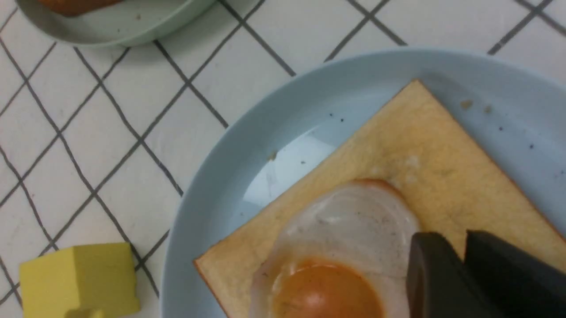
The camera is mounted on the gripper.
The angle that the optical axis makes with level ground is 66°.
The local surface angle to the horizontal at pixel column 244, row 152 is 45°.
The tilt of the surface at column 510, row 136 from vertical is 80°.
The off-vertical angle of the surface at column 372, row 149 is 89°.
